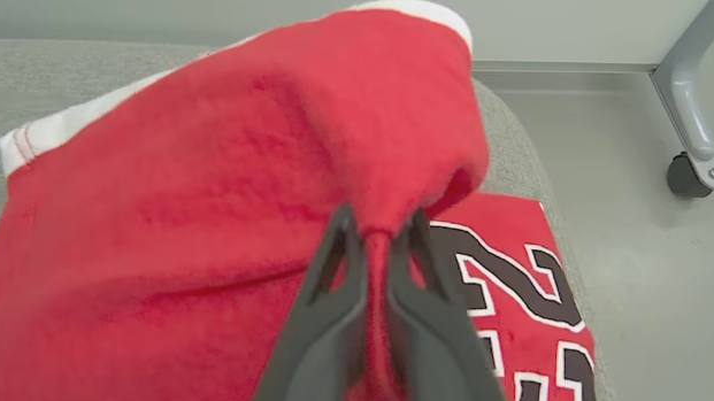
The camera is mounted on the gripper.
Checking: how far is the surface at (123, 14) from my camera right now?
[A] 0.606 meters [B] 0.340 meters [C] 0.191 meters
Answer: [A] 0.606 meters
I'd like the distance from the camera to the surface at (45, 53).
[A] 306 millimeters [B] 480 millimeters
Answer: [A] 306 millimeters
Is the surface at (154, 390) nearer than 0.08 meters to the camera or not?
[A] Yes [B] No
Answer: [B] No
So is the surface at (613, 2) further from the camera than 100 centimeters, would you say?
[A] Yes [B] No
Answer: [B] No
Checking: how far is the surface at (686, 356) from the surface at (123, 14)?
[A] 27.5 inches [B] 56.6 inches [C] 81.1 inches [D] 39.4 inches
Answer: [A] 27.5 inches
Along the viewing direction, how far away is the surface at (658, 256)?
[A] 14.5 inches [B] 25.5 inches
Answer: [B] 25.5 inches
